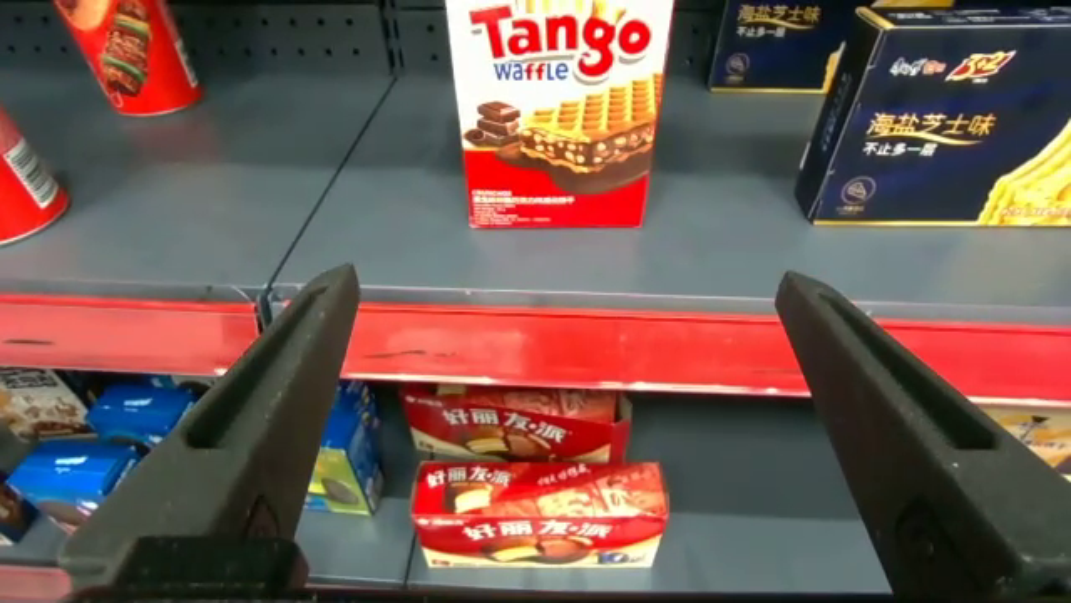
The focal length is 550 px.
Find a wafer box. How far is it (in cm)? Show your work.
Position in the image: (558, 109)
Edge pixels: (459, 114), (660, 114)
Apparent span = 660 - 459 = 201 px
Actual span ≈ 9.6 cm
Depth = focal length × actual span / apparent span = 550 × 9.6 / 201 = 26.3 cm
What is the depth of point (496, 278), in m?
0.275
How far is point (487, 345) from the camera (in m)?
0.267
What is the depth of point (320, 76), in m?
0.471
